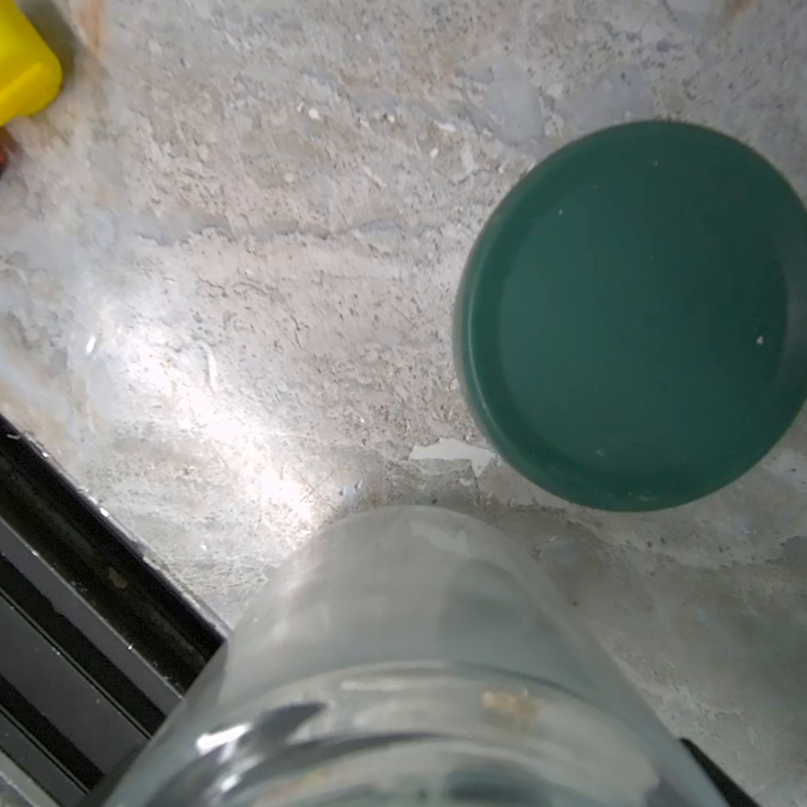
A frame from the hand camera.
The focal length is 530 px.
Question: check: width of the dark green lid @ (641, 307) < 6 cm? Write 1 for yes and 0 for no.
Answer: 0

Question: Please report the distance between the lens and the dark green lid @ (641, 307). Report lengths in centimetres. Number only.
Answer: 13

